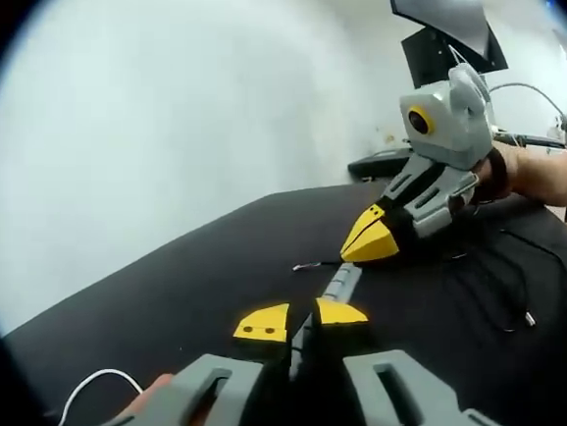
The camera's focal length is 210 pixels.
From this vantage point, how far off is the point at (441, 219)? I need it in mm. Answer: Roughly 122 millimeters.
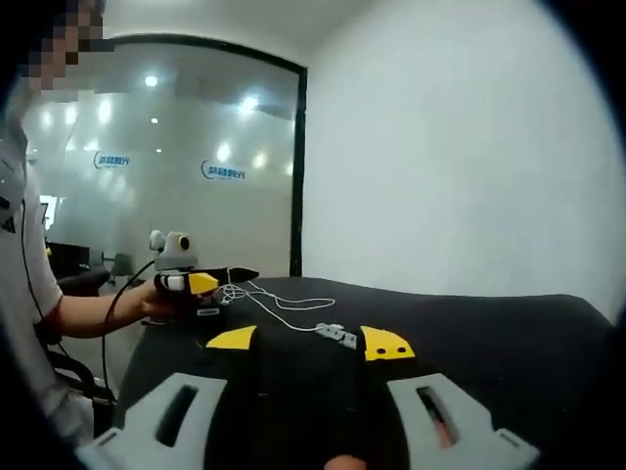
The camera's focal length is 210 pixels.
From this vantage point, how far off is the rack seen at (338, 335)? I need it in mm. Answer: Roughly 273 millimeters.
